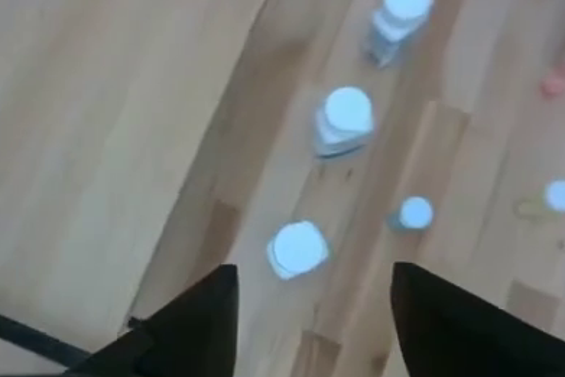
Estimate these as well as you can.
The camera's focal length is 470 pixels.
**Question:** Tapping the small bottle at (x=398, y=19) on its right side as the camera sees it: will that move the small bottle at (x=398, y=19) away from the white bottle at (x=298, y=247)?
**Answer:** no

**Question:** With pixel x increasing to the right, is the image centre's x minus the small bottle at (x=398, y=19)'s x-coordinate negative or positive?
**Answer:** negative

